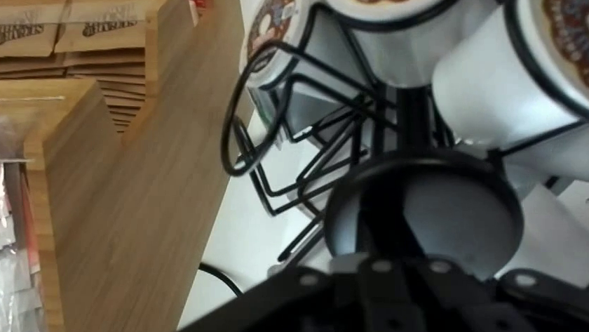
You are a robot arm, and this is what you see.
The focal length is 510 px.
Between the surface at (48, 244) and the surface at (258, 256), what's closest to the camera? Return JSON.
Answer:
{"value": "surface at (48, 244)"}
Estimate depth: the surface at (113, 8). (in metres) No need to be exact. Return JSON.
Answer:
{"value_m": 0.34}
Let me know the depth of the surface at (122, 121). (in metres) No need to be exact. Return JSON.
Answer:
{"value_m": 0.35}
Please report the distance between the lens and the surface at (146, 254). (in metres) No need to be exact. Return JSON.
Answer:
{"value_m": 0.29}
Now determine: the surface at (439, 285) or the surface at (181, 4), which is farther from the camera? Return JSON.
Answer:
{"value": "surface at (181, 4)"}
